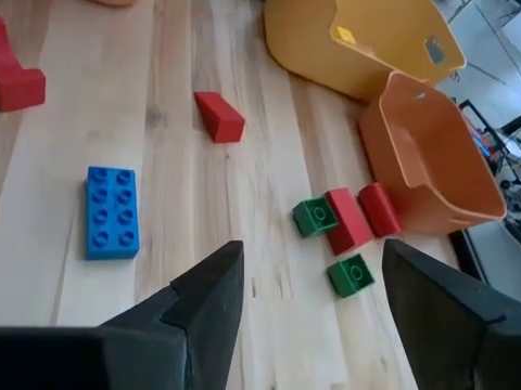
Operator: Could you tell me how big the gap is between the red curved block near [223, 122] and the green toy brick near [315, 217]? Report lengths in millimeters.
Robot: 90
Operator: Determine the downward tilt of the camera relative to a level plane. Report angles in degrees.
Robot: 48
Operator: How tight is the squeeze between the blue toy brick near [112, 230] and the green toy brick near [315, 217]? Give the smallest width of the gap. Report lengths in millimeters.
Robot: 149
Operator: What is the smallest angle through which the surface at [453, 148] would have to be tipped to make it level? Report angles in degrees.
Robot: 82
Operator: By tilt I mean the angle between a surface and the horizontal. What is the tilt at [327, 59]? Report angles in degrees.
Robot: 80
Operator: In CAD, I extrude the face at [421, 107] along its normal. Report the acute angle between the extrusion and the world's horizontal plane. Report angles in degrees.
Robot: 7
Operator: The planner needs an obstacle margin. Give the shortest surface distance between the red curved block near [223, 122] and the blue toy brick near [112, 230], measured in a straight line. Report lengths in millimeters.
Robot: 101
